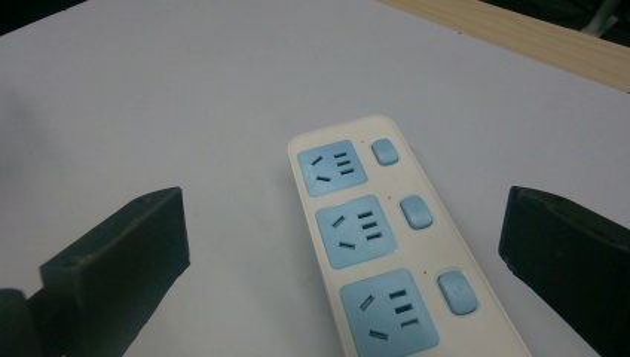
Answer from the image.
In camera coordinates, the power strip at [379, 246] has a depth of 0.156 meters.
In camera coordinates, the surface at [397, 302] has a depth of 0.140 meters.
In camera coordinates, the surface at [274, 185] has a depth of 0.218 meters.
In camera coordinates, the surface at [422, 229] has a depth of 0.158 meters.
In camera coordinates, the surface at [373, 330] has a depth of 0.134 meters.
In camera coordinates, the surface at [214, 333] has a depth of 0.166 meters.
